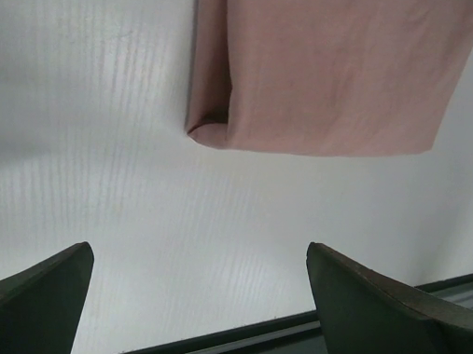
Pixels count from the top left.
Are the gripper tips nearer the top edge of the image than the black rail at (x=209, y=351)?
Yes.

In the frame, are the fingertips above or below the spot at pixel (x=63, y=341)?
The fingertips appear above the spot at pixel (x=63, y=341) in the frame.

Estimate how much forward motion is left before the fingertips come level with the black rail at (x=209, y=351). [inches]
1.0 in or so.

